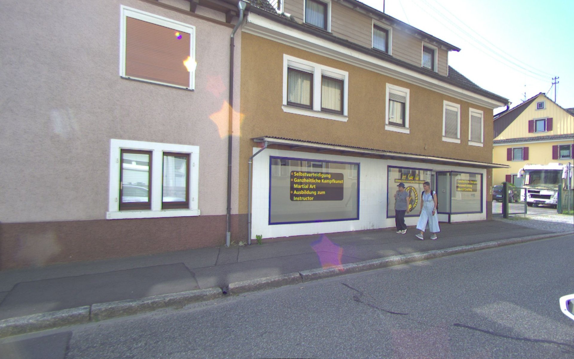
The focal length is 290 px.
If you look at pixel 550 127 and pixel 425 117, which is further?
pixel 550 127

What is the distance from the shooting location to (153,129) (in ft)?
20.3

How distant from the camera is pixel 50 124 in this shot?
17.4 ft

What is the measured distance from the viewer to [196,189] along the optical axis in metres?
6.71

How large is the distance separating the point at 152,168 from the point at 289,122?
3.64 metres

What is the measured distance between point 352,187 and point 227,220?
4.32 m

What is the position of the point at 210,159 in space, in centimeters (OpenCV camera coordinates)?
(-183, -50, 683)

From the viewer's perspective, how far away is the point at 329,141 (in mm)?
8713

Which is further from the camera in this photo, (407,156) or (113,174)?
(407,156)

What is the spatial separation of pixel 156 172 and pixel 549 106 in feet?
121

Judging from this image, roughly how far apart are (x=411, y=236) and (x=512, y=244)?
293cm

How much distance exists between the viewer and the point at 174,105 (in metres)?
6.40

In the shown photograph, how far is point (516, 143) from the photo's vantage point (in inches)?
1211

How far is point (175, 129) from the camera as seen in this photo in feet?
21.1

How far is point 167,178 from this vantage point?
259 inches

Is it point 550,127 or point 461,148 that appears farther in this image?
point 550,127

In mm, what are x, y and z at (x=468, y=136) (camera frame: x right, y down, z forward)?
(7856, -1886, 12873)

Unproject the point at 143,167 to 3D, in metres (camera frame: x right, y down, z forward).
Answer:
(-3.15, -0.30, 6.34)

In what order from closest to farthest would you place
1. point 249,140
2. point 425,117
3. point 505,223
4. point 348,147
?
1. point 249,140
2. point 348,147
3. point 425,117
4. point 505,223

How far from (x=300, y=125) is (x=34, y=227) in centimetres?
608

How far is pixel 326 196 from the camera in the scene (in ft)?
28.5

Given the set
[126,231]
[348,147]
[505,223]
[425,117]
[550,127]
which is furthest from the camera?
[550,127]

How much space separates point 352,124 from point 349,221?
9.56 ft
